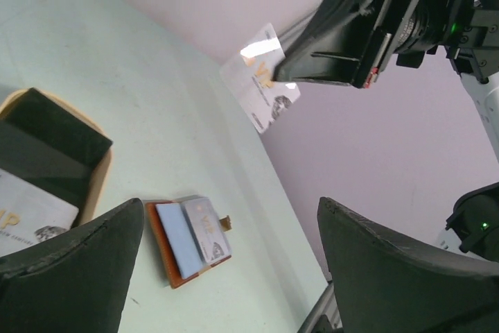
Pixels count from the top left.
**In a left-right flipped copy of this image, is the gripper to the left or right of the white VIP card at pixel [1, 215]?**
left

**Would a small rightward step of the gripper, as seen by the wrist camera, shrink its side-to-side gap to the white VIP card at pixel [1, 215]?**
no

